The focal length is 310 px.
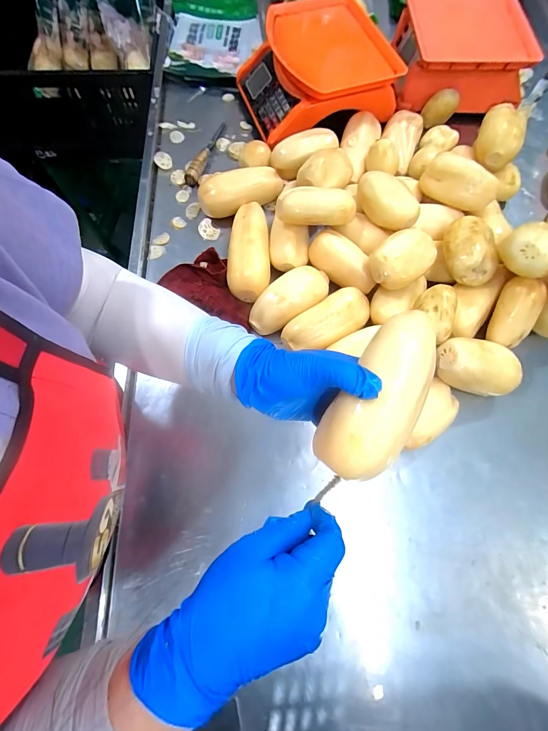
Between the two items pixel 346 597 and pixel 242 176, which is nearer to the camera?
pixel 346 597

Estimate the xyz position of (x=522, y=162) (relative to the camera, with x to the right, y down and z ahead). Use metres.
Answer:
(0.580, -0.474, 0.734)

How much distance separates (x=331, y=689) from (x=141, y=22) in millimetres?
1481

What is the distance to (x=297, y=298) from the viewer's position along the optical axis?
52.1 cm

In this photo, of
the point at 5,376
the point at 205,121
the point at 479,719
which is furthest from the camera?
the point at 205,121

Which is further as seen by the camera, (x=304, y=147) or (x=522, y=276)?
(x=304, y=147)

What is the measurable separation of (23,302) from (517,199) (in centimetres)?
93.0

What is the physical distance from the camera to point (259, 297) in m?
0.527

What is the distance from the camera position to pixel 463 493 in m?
0.477

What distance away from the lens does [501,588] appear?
1.430 ft

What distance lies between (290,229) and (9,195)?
42.5 centimetres

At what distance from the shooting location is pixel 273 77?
688 millimetres

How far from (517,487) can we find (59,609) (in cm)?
57.8

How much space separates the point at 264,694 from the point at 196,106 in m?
1.105

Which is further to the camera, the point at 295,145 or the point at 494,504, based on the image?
the point at 295,145

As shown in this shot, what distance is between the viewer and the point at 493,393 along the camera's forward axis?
0.494 m

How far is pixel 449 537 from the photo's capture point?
1.508 ft

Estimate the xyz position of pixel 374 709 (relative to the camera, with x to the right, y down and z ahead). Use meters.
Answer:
(0.125, 0.426, 0.390)

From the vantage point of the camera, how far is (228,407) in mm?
519

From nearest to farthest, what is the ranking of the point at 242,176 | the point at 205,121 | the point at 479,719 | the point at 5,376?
the point at 5,376 < the point at 479,719 < the point at 242,176 < the point at 205,121

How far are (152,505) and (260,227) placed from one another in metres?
0.495

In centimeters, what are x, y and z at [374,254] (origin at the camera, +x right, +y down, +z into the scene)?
(15.8, -17.5, 49.5)

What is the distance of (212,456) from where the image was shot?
1.622ft
